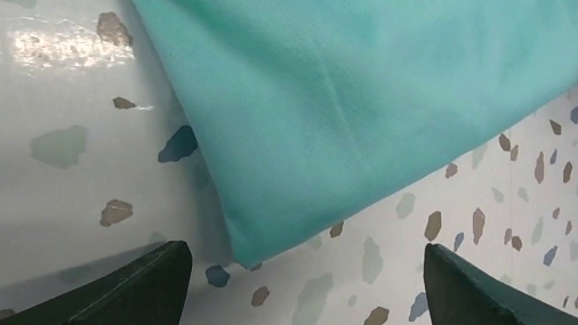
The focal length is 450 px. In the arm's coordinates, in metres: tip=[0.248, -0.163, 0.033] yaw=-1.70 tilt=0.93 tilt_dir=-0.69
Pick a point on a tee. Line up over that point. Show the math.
Tee: at (355, 49)
Spot straight below the gripper: (293, 248)
Gap right in the picture ≈ 0.019 m
Gap up in the picture ≈ 0.068 m
Picture right, in the arm's axes = (cos(yaw), sin(yaw)) = (cos(-1.70), sin(-1.70)) = (-0.129, -0.992)
Picture up, in the arm's axes = (-sin(yaw), cos(yaw)) = (0.992, -0.129)
Move = gap right × picture right + gap up × picture up = 0.019 × (-0.129, -0.992) + 0.068 × (0.992, -0.129) = (0.065, -0.028) m
New position = tip + move = (0.248, -0.163) + (0.065, -0.028) = (0.313, -0.191) m
Distance to move = √(0.065² + (-0.028)²) = 0.071 m
Lined up to begin with (within 0.02 m)? 0.071 ≥ 0.02, so no
